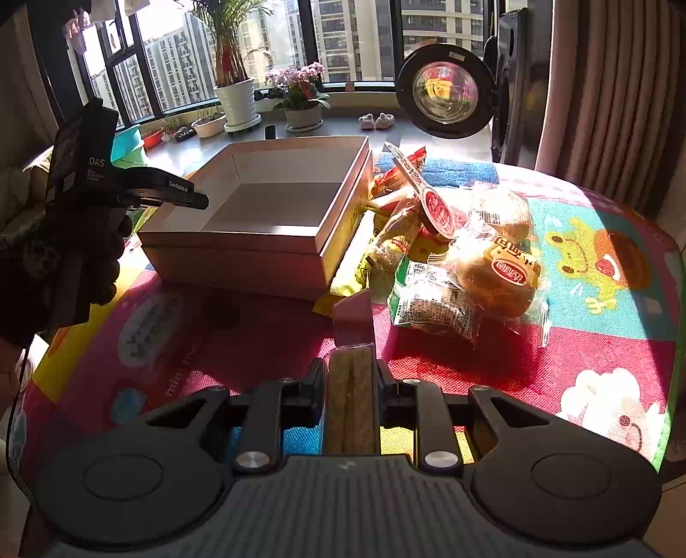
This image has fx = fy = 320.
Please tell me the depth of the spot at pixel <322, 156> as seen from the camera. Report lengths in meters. about 0.367 m
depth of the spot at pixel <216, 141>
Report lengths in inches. about 86.6 in
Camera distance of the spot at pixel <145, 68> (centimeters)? about 224.5 cm
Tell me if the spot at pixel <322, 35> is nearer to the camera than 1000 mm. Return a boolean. false
